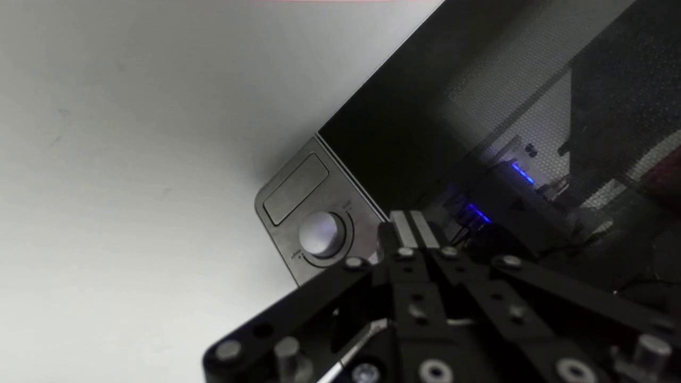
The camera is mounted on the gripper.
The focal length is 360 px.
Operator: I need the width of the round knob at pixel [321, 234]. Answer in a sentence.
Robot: The true width of the round knob at pixel [321, 234] is 3 centimetres.
